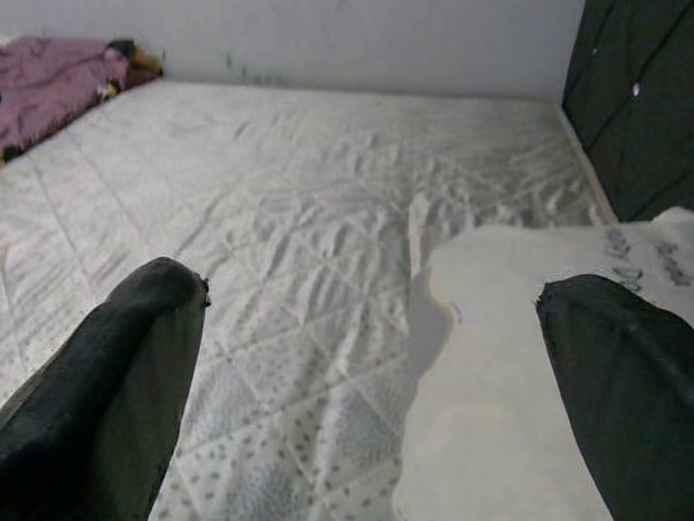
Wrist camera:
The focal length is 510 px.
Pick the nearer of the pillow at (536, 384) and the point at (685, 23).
the pillow at (536, 384)
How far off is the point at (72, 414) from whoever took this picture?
56 mm
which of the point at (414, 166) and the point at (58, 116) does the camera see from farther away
the point at (58, 116)
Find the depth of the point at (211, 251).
721 mm
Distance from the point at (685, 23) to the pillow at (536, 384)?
564 mm
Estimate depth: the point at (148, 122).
1110 mm
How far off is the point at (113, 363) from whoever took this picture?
63 mm
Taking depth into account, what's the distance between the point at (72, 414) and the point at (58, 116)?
1239 mm
